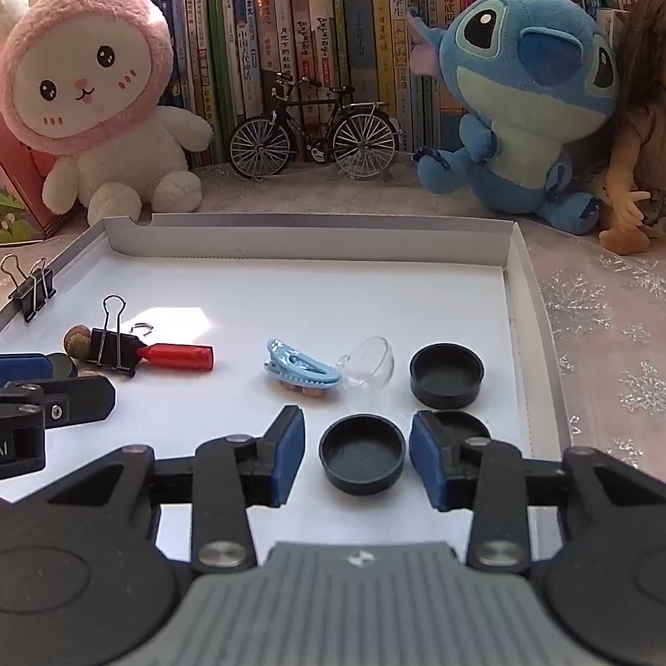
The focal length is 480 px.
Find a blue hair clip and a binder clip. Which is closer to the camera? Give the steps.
Blue hair clip: at (292, 368), depth ≈ 21.4 cm
Binder clip: at (34, 287), depth ≈ 24.8 cm
Comparison: 21.4 < 24.8
Closer to the camera: blue hair clip
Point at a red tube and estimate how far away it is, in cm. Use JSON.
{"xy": [176, 356], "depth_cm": 22.8}
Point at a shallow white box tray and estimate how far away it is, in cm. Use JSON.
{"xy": [321, 284], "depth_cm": 28.7}
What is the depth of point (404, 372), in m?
0.226
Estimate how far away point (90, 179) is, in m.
0.371
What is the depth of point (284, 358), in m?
0.218
